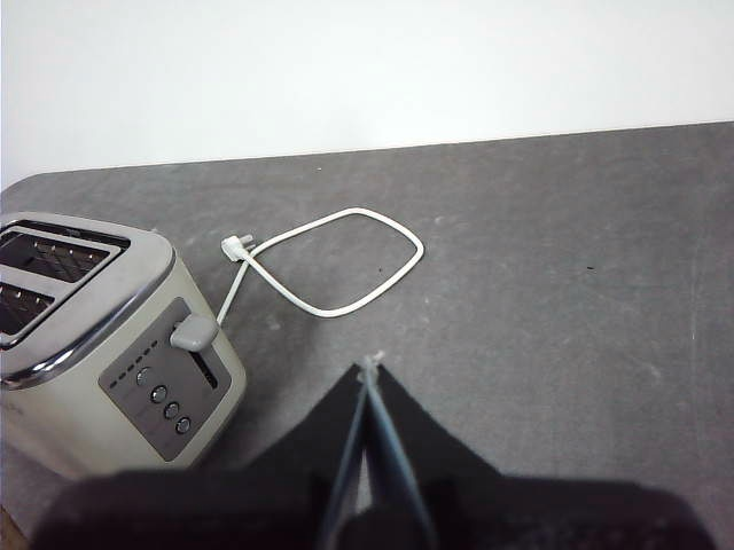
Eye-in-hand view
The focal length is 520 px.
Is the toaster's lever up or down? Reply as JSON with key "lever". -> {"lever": "up"}
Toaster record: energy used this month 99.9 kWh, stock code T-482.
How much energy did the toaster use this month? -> The toaster used 99.9 kWh this month.
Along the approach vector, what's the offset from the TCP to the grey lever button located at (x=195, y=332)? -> 8.9 inches
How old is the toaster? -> Can't tell from the photo.
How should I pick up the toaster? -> Hold its body firmly from both sides and keep the loose cord from snagging.
